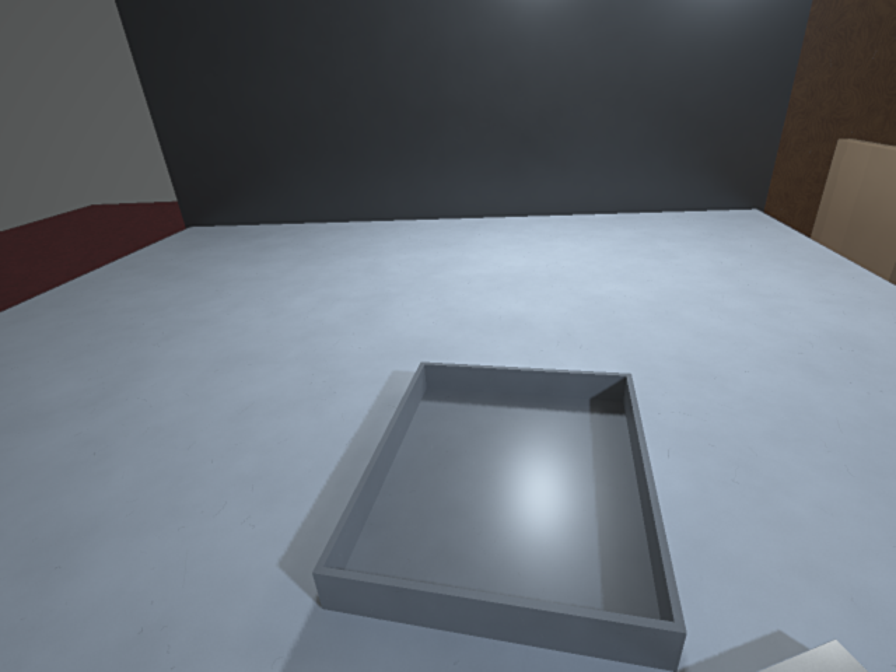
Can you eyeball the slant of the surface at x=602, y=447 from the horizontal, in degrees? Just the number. 0
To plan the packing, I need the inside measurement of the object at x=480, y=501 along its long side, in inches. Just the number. 7
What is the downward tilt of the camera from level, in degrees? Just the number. 27
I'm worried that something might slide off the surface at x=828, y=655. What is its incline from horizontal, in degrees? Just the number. 0
